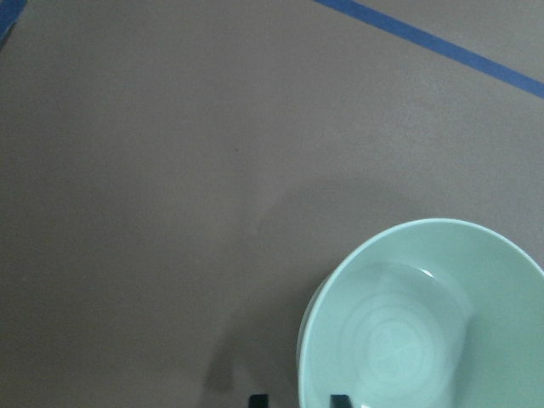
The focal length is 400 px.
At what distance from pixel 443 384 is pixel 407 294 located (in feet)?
0.16

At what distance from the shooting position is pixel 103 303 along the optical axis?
0.562 ft

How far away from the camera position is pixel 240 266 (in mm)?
186

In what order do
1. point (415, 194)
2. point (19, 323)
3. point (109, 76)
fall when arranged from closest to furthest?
1. point (19, 323)
2. point (109, 76)
3. point (415, 194)

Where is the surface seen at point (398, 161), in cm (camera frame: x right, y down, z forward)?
(6.7, -2.4, 21.1)

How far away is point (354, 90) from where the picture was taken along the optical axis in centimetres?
21.2

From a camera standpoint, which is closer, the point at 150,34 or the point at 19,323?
the point at 19,323

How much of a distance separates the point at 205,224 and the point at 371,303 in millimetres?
88

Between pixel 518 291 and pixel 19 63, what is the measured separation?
25.1cm

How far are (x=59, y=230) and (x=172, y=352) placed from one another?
73 millimetres

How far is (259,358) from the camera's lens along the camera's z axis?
181 mm

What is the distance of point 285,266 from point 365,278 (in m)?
0.04

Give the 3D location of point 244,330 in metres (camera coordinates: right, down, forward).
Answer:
(-0.013, 0.057, 0.182)

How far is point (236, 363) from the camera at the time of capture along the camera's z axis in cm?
17.9

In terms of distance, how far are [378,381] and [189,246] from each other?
110mm

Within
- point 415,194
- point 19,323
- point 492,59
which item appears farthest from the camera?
point 492,59

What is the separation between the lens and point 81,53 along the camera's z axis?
186 mm

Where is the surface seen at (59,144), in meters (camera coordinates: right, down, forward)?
(-0.096, -0.028, 0.178)

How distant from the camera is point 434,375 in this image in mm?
194

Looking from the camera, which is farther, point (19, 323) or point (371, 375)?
point (371, 375)

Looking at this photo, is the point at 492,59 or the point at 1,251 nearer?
the point at 1,251

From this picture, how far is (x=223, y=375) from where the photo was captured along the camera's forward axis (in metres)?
0.18

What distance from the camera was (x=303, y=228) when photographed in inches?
7.68
